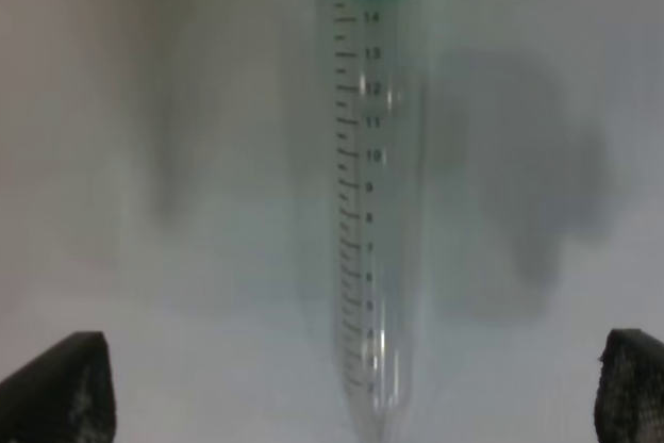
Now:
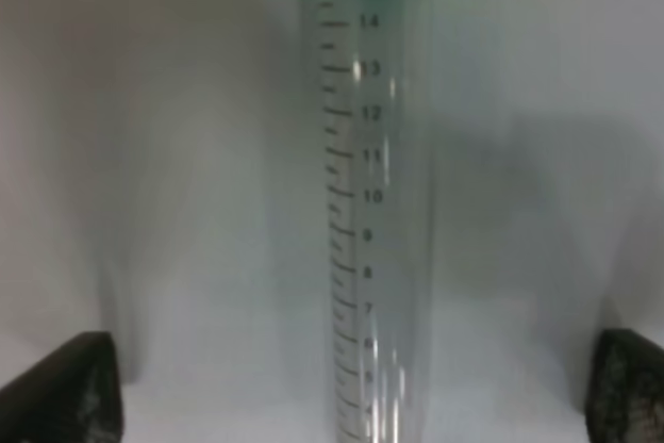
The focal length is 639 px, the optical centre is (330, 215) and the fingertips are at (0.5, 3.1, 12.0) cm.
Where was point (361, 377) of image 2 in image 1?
[363, 306]
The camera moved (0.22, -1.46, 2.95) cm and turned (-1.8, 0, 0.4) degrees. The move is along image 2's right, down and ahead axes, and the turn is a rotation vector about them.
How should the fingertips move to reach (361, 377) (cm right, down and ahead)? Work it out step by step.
Same point in image 1: (363, 306)
Lens distortion: small
Corrected for the turn = (363, 306) rotated by (1.8, 0, -0.4) degrees = (363, 285)
Shift in y = 285 - 377 = -92 px
Pixels from centre = 285 - 215 = 70 px
Depth = (focal length * move down - pixels from centre * move ahead) / shift = (639 * (-1.46) - 70 * 2.95) / (-92) = (-932.94 - 206.5) / (-92) = -1139.44 / (-92) = 12.4 cm
Right of the camera = (x - centre x) * depth / focal length = (361 - 330) * 12.4 / 639 = 0.6 cm
Down from the camera = (y - centre y) * depth / focal length = (377 - 215) * 12.4 / 639 = 3.1 cm
Offset = (right, down, depth) - fingertips = (0.6, 3.1, 12.4) - (0.5, 3.1, 12.0) = (0.1, 0.0, 0.4) cm
Is that point where the fingertips would close? yes
